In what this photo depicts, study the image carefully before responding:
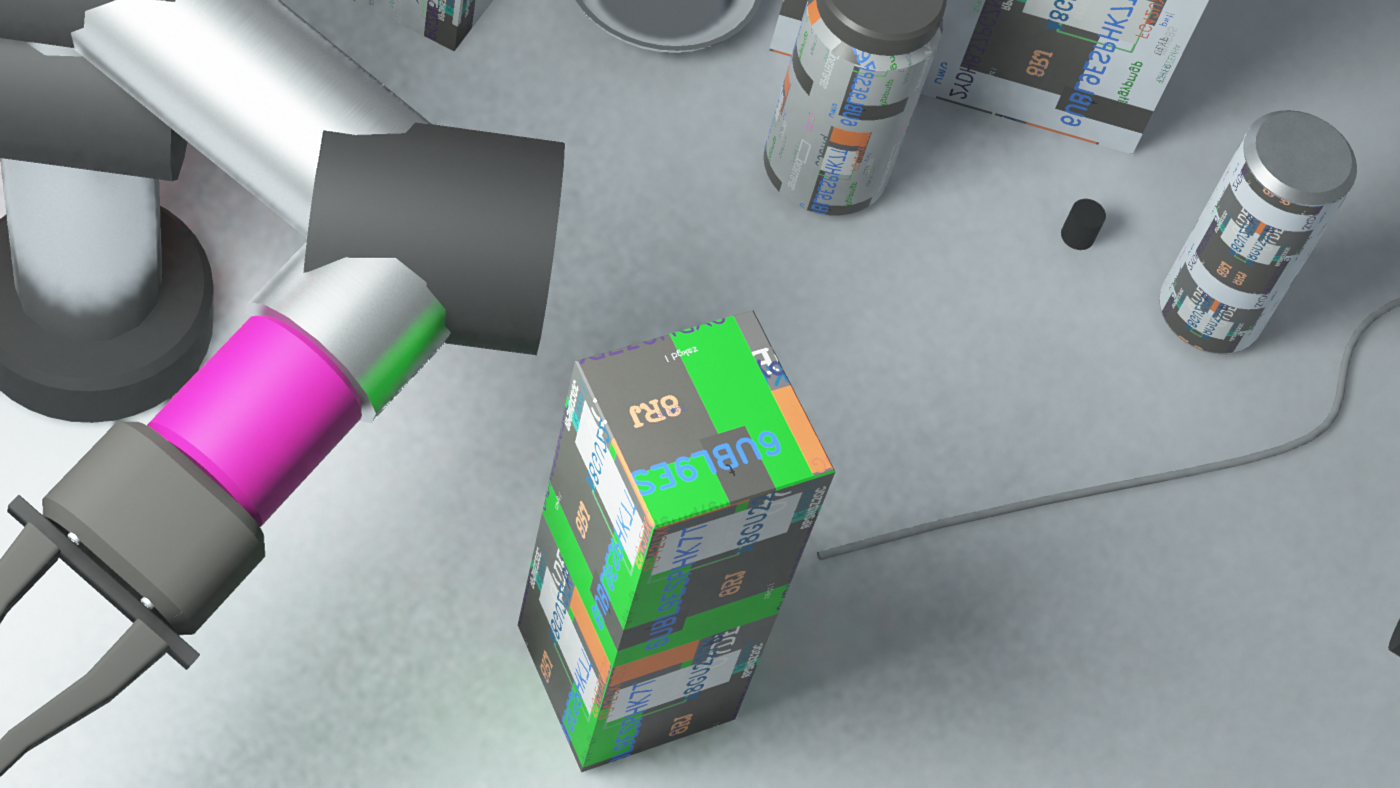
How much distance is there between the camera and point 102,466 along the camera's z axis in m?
0.919

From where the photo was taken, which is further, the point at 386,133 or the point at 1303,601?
the point at 1303,601

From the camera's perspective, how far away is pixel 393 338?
37.43 inches

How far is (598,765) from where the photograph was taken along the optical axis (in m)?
1.112

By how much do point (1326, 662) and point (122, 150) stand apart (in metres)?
0.585

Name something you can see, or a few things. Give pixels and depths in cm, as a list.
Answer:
- can (1257, 230): 119.0 cm
- cap (1083, 224): 128.1 cm

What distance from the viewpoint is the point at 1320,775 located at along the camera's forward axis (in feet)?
3.826

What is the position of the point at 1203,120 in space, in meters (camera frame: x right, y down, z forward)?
(0.261, -0.142, 1.355)

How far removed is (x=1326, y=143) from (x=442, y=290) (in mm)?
446

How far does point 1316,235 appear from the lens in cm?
119.6

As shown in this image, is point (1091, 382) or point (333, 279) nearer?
point (333, 279)

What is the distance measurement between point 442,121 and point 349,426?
351 mm

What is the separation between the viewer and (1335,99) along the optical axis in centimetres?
137.6

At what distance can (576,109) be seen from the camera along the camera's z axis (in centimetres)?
129.5

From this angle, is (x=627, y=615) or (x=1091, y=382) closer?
(x=627, y=615)

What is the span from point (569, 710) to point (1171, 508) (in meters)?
0.314

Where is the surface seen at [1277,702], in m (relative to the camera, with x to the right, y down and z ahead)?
(0.261, 0.140, 1.182)

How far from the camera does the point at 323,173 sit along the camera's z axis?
37.30 inches
